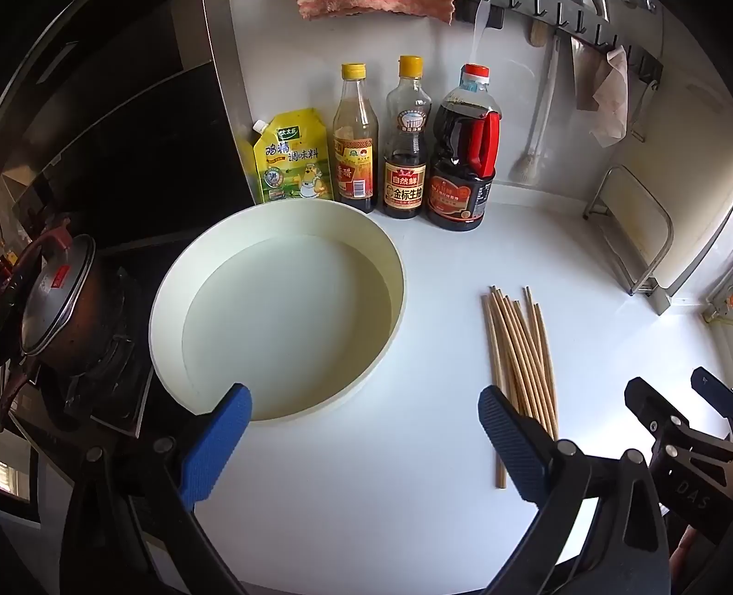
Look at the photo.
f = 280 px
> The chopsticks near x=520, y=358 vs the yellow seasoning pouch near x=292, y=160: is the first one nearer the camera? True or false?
true
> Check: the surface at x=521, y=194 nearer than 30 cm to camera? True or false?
false
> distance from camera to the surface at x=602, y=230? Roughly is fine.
Roughly 41 cm from the viewpoint.
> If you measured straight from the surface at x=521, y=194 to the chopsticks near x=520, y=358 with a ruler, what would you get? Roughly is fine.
Just about 34 cm.
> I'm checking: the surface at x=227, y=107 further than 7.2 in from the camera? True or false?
true
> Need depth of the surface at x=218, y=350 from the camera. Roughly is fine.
It's roughly 29 cm from the lens.
